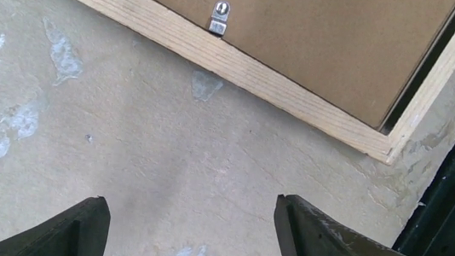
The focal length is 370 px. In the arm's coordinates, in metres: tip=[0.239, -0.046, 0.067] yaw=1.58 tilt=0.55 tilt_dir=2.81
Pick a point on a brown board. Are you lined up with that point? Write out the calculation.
Brown board: at (344, 0)
Going straight down, the gripper lands at: (178, 155)
Gap right in the image ≈ 0.086 m
Gap up in the image ≈ 0.081 m
Image right, in the arm's axes = (cos(yaw), sin(yaw)) = (cos(1.58), sin(1.58)) = (-0.009, 1.000)
Image up, in the arm's axes = (-sin(yaw), cos(yaw)) = (-1.000, -0.009)
Move = gap right × image right + gap up × image up = 0.086 × (-0.009, 1.000) + 0.081 × (-1.000, -0.009) = (-0.082, 0.085) m
Target = tip + move = (0.239, -0.046) + (-0.082, 0.085) = (0.157, 0.039) m
Length of the move = √((-0.082)² + 0.085²) = 0.118 m
Lined up (within 0.02 m)? 0.118 ≥ 0.02, so no
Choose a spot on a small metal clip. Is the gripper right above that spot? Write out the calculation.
Small metal clip: at (221, 10)
Going straight down, the gripper lands at: (178, 155)
Gap right in the image ≈ 0.022 m
Gap up in the image ≈ 0.075 m
Image right, in the arm's axes = (cos(yaw), sin(yaw)) = (cos(1.58), sin(1.58)) = (-0.009, 1.000)
Image up, in the arm's axes = (-sin(yaw), cos(yaw)) = (-1.000, -0.009)
Move = gap right × image right + gap up × image up = 0.022 × (-0.009, 1.000) + 0.075 × (-1.000, -0.009) = (-0.075, 0.021) m
Target = tip + move = (0.239, -0.046) + (-0.075, 0.021) = (0.164, -0.025) m
Length of the move = √((-0.075)² + 0.021²) = 0.078 m
Lined up (within 0.02 m)? 0.078 ≥ 0.02, so no
